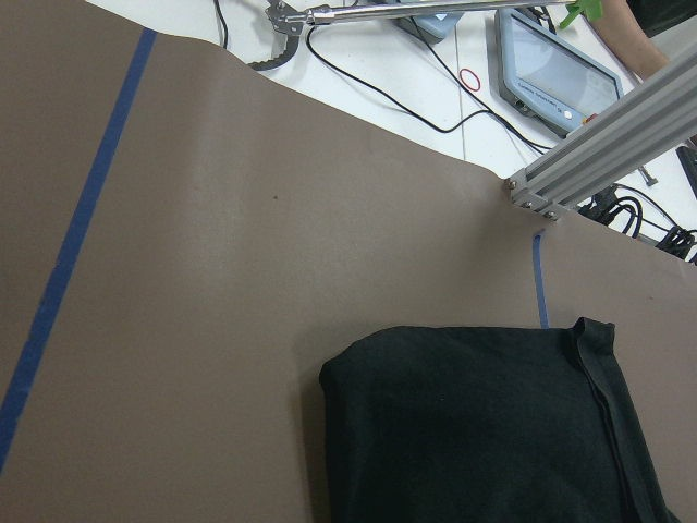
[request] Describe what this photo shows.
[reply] A dark piece of fabric lies on a brown surface marked with strips of blue tape. Behind it, a metal beam stands at the edge near a white area with black cables, a grey device with a screen and a metal rod. Part of a person's arm is visible at the top right.
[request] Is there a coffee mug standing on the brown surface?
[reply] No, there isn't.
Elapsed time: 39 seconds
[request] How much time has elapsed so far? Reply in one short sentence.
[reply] 39 seconds have elapsed.
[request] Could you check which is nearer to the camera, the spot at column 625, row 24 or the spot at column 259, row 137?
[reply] spot at column 259, row 137
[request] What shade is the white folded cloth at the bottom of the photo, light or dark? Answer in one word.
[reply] Dark
